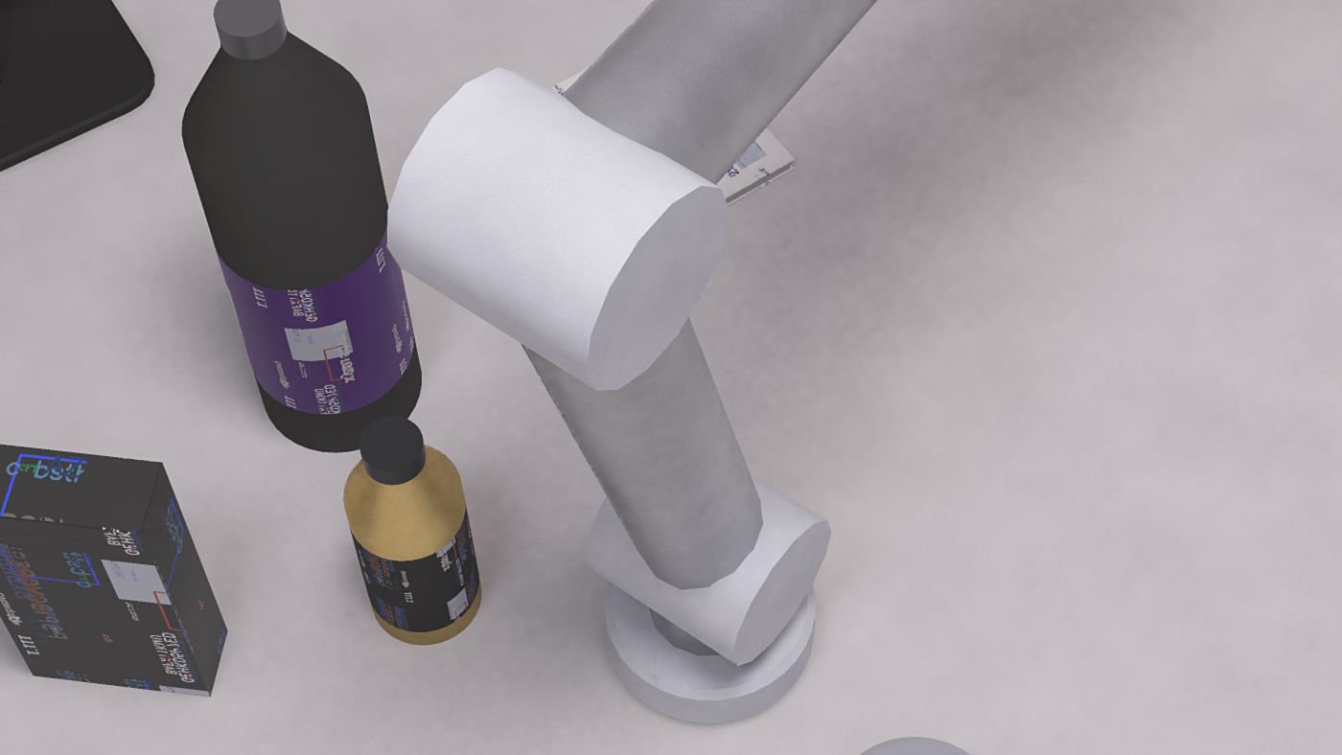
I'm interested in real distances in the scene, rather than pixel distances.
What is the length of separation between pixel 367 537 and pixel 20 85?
1.459 ft

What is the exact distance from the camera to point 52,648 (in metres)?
1.239

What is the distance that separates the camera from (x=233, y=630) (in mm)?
1284

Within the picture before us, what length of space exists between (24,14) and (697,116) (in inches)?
29.65

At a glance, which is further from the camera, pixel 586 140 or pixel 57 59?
pixel 57 59

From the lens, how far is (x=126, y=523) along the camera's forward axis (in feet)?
3.674

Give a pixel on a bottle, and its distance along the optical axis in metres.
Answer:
(301, 230), 1.169 metres

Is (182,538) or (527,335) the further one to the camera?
(182,538)

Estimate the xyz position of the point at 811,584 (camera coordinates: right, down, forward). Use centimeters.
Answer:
(6.9, 10.2, 122.1)

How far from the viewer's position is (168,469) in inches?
52.64

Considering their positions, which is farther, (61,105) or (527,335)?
(61,105)

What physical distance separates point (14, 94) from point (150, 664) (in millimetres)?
405

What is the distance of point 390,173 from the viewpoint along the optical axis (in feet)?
4.724

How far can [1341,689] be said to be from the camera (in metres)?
1.252

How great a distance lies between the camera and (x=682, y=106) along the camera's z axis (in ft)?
2.853

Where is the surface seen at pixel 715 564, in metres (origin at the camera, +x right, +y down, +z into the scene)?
(0.020, 0.086, 1.133)

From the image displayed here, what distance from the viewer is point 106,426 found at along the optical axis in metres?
1.352

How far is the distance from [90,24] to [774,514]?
0.584m
